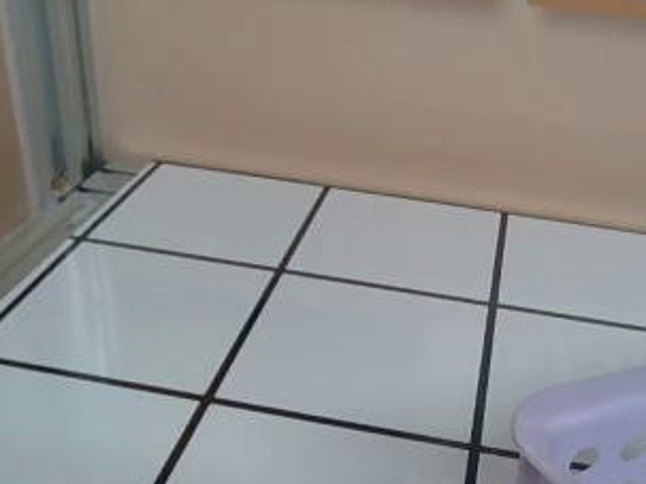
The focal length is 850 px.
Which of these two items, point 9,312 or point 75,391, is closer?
point 75,391

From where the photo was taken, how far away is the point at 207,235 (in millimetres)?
426

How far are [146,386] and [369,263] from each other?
5.33 inches

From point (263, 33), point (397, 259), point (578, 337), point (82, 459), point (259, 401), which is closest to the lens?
point (82, 459)

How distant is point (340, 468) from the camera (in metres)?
0.28

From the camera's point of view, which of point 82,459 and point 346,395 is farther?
point 346,395

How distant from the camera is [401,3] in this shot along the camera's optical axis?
471 millimetres

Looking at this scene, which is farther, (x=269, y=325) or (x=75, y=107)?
(x=75, y=107)

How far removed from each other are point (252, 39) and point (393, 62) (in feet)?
0.27

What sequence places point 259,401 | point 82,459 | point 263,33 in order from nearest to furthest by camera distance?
point 82,459
point 259,401
point 263,33

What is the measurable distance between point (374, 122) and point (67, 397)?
0.862 feet

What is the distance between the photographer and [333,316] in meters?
0.36

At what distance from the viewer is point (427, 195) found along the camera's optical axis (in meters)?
0.51

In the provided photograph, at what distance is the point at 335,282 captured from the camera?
0.39 metres

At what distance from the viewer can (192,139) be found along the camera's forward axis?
53.6 centimetres

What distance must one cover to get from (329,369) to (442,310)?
69 mm

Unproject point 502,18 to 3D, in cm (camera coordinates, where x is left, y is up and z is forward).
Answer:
(-9.6, 11.8, 46.2)

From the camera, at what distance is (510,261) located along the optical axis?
41.7 centimetres

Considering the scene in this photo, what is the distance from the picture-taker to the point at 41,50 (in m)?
0.50

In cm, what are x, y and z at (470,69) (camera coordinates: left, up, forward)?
(-8.2, 9.4, 47.7)

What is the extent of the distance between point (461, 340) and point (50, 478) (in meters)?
0.17

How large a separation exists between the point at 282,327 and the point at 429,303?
0.07 meters

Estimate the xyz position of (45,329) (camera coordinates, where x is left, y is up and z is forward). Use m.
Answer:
(0.112, -0.036, 0.347)
